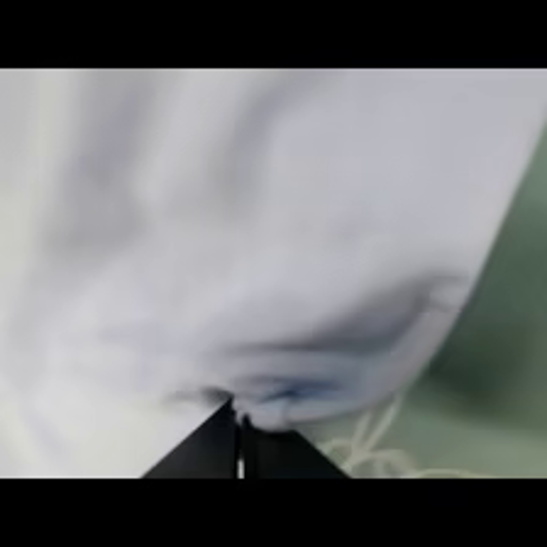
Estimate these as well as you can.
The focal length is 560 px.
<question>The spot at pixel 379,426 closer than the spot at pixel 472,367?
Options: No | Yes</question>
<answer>No</answer>
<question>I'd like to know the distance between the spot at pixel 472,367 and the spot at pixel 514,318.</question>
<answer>1.7 centimetres.</answer>
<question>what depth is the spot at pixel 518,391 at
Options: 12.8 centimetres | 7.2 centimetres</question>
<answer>12.8 centimetres</answer>
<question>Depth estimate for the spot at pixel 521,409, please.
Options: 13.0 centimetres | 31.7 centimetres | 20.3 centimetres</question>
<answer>13.0 centimetres</answer>
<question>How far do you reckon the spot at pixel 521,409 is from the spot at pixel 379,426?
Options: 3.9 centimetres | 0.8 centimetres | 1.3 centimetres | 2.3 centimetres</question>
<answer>3.9 centimetres</answer>
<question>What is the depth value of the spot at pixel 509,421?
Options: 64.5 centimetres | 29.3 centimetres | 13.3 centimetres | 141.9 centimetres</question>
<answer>13.3 centimetres</answer>
